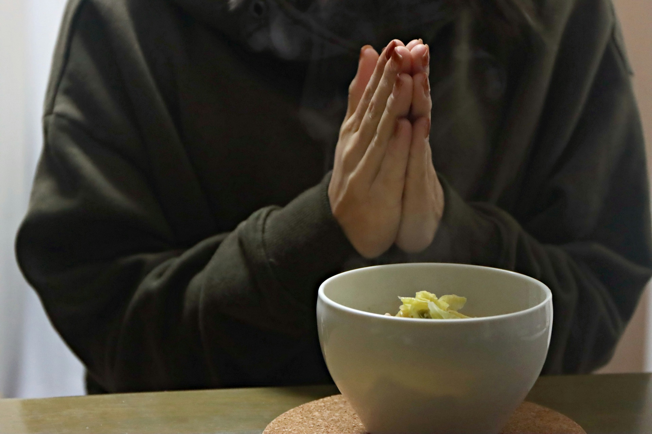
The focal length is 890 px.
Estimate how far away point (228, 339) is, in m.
0.795
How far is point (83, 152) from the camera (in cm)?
77.0
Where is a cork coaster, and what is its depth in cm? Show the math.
Position in the image: (351, 423)
Endpoints: (276, 418), (583, 431)
Span in the image = √((583 − 276)² + (431 − 418)²) = 307 px
Actual span ≈ 21.9 cm
Distance from the camera = focal length × actual span / span in the image = 890 × 21.9 / 307 = 63.5 cm
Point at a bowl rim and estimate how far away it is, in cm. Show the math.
Position in the image: (431, 320)
Endpoints: (317, 293), (550, 297)
Span in the image = √((550 − 317)² + (297 − 293)²) = 233 px
Actual span ≈ 14.9 cm
Distance from the camera = focal length × actual span / span in the image = 890 × 14.9 / 233 = 56.9 cm
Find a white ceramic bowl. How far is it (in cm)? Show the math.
Position in the image: (434, 349)
Endpoints: (323, 345), (546, 349)
Span in the image = √((546 − 323)² + (349 − 345)²) = 223 px
Actual span ≈ 14.0 cm
Distance from the camera = focal length × actual span / span in the image = 890 × 14.0 / 223 = 55.9 cm
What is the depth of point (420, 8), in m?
0.773
